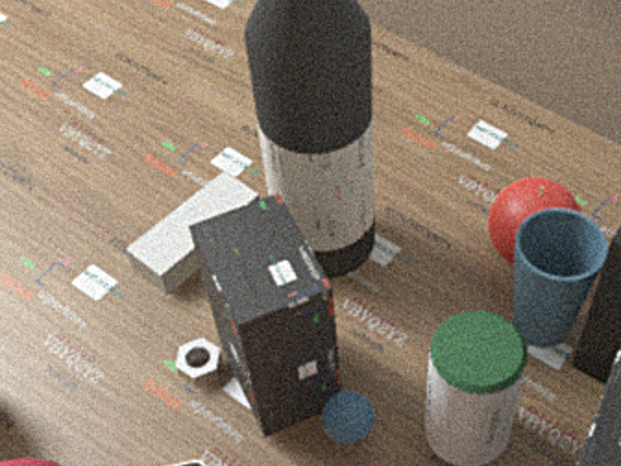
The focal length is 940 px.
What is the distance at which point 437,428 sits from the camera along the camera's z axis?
2.194 feet

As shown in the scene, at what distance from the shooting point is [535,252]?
734mm

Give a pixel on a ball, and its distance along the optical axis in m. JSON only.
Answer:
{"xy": [348, 416], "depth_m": 0.688}

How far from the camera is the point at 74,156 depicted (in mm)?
925

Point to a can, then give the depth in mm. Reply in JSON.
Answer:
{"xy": [474, 387], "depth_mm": 602}

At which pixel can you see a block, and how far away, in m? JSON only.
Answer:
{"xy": [172, 241], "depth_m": 0.814}

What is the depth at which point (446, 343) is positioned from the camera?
624 millimetres

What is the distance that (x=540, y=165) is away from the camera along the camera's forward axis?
0.880m

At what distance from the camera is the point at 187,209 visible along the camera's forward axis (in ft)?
2.739
